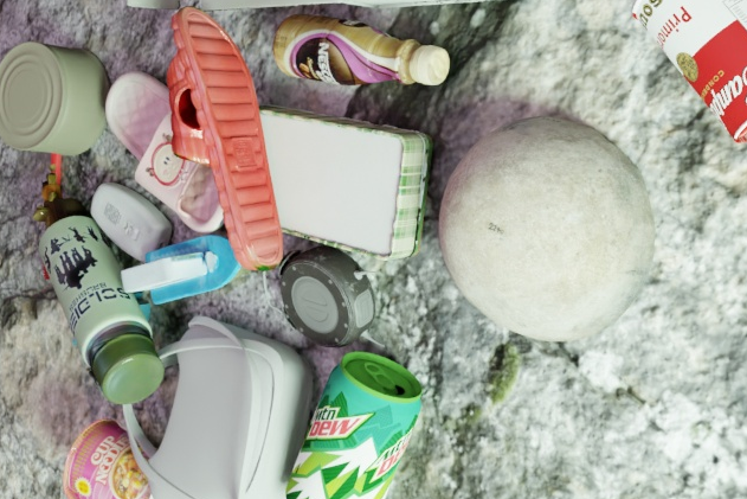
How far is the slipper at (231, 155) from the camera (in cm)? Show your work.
Edges: (195, 7), (241, 264)
Physical span parallel to the image plane ≈ 23.9 cm
Apparent span = √((241 - 195)² + (264 - 7)²) = 261 px
Focal length ≈ 1090 px
Distance = focal length · physical span / apparent span = 1090 · 23.9 / 261 = 99.8 cm
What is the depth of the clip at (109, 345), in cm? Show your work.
Edges: (91, 290), (142, 399)
Physical span parallel to the image plane ≈ 13.5 cm
Apparent span = √((142 - 91)² + (399 - 290)²) = 120 px
Distance = focal length · physical span / apparent span = 1090 · 13.5 / 120 = 122.6 cm
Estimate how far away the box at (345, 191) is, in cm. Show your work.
Edges: (267, 162), (426, 188)
Physical span parallel to the image plane ≈ 14.8 cm
Apparent span = √((426 - 267)² + (188 - 162)²) = 161 px
Distance = focal length · physical span / apparent span = 1090 · 14.8 / 161 = 100.2 cm
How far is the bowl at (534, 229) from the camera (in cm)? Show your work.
Edges: (549, 115), (549, 342)
Physical span parallel to the image plane ≈ 17.6 cm
Apparent span = 342 - 115 = 227 px
Distance = focal length · physical span / apparent span = 1090 · 17.6 / 227 = 84.5 cm
